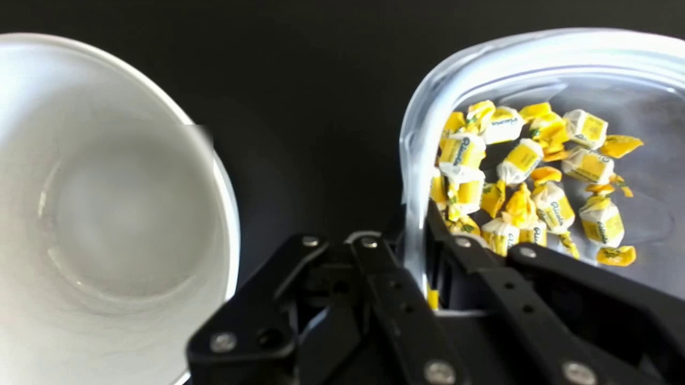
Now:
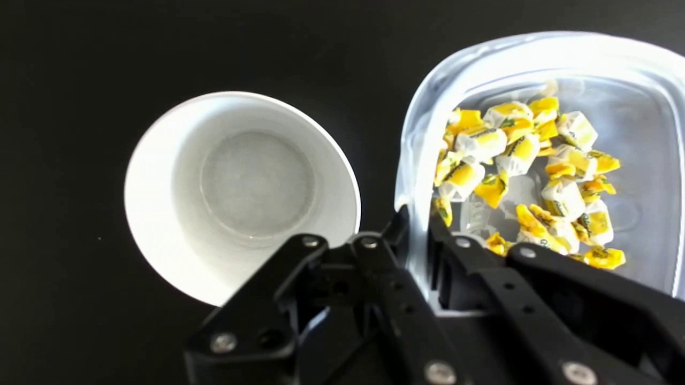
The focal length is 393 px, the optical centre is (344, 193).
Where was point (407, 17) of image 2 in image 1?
[405, 40]
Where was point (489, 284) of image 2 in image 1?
on the gripper
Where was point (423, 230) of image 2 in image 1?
moved
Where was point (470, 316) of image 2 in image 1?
on the gripper
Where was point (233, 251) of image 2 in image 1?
[54, 306]
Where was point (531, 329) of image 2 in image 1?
on the gripper
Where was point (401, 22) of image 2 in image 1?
[395, 45]
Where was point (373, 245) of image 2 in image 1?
on the gripper
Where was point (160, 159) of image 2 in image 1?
out of view
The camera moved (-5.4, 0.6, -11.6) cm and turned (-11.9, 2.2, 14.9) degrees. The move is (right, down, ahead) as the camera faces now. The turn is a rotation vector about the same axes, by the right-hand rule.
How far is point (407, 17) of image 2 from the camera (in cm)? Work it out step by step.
Match in image 1: (405, 40)
Lens distortion: small
With the camera's turn undone = (405, 40) rotated by (11.9, -2.2, -14.9) degrees = (339, -73)
Parallax in y = -73 - 17 = -90 px
Pixels from centre = -73 - 193 = -266 px
Depth = (focal length × move down - pixels from centre × move ahead) / parallax = (393 × 0.6 - (-266) × (-11.6)) / (-90) = (235.8 - 3085.6) / (-90) = -2849.8 / (-90) = 31.7 cm
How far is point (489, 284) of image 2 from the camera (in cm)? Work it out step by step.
Match in image 1: it moves with the camera, so can't triangulate
Depth by eye ≈ 9.8 cm
